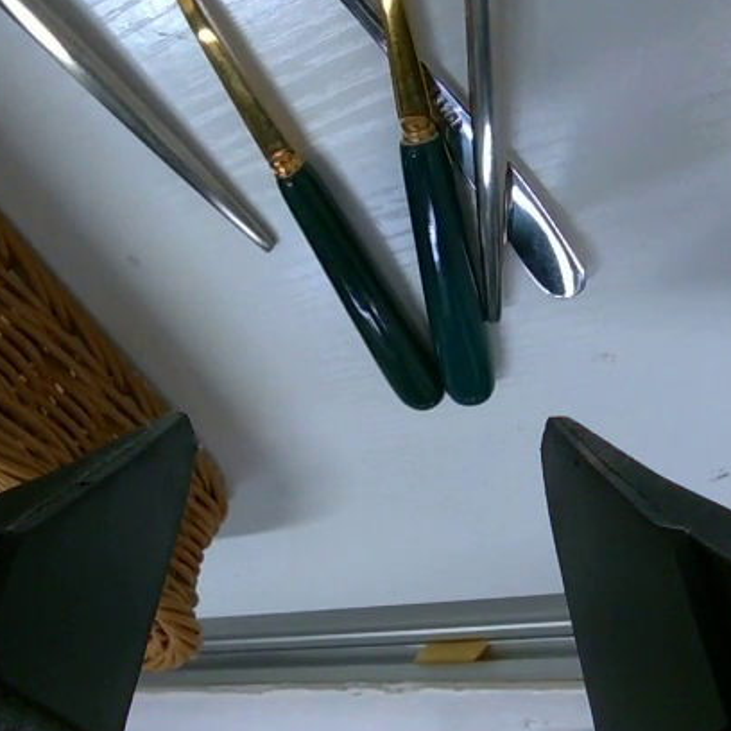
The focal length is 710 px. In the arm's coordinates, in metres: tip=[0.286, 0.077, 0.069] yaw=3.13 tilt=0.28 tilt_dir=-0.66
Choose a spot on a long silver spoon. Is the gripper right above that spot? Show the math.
Long silver spoon: at (538, 240)
Where the gripper would land: (415, 289)
Offset right in the image ≈ 0.030 m
Offset up in the image ≈ 0.016 m
Image right, in the arm's axes = (cos(yaw), sin(yaw)) = (cos(3.13), sin(3.13)) = (-1.000, 0.012)
Image up, in the arm's axes = (-sin(yaw), cos(yaw)) = (-0.012, -1.000)
Move = offset right × image right + offset up × image up = 0.030 × (-1.000, 0.012) + 0.016 × (-0.012, -1.000) = (-0.030, -0.016) m
Goal = tip + move = (0.286, 0.077) + (-0.030, -0.016) = (0.256, 0.061) m
Distance to move = √((-0.030)² + (-0.016)²) = 0.034 m
Lined up (within 0.02 m)? 0.034 ≥ 0.02, so no
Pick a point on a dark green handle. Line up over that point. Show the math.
Dark green handle: at (402, 355)
Where the gripper would land: (415, 289)
Offset right in the image ≈ -0.003 m
Offset up in the image ≈ -0.023 m
Image right, in the arm's axes = (cos(yaw), sin(yaw)) = (cos(3.13), sin(3.13)) = (-1.000, 0.012)
Image up, in the arm's axes = (-sin(yaw), cos(yaw)) = (-0.012, -1.000)
Move = offset right × image right + offset up × image up = -0.003 × (-1.000, 0.012) + (-0.023) × (-0.012, -1.000) = (0.003, 0.023) m
Goal = tip + move = (0.286, 0.077) + (0.003, 0.023) = (0.289, 0.100) m
Distance to move = √(0.003² + 0.023²) = 0.023 m
Lined up before moving (within 0.02 m)? 0.023 ≥ 0.02, so no
